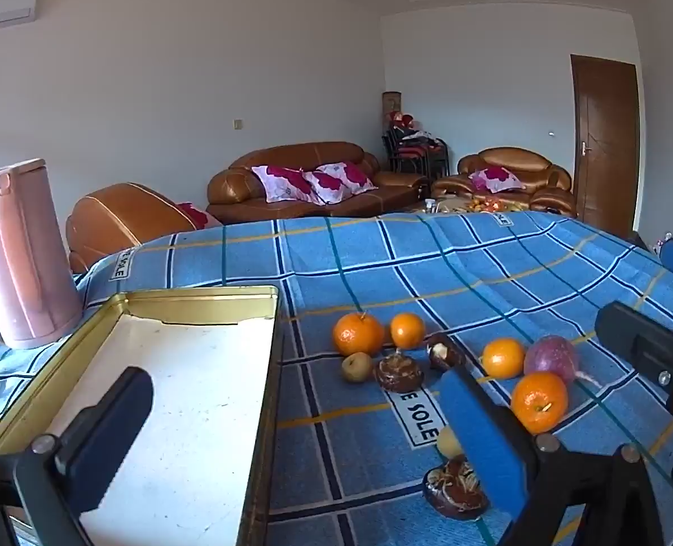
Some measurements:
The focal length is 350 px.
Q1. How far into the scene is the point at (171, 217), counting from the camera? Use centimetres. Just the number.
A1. 122.0

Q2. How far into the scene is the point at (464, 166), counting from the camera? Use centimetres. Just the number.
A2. 369.1

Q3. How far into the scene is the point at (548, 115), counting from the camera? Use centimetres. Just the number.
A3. 319.3

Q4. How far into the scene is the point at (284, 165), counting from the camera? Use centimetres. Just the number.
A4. 286.0

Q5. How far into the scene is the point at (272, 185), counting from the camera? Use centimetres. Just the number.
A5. 248.3

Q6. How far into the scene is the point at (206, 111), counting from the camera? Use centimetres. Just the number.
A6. 246.6

